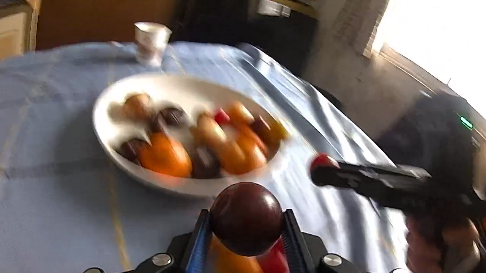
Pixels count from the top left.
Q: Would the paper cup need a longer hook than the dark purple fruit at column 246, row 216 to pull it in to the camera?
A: yes
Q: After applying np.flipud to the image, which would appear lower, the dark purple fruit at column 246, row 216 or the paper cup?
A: the paper cup
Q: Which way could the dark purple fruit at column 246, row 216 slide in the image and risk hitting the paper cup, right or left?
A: left
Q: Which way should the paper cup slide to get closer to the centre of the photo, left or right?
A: right
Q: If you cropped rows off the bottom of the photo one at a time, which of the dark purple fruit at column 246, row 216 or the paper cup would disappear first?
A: the dark purple fruit
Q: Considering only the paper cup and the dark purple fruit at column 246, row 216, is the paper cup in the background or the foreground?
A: the background
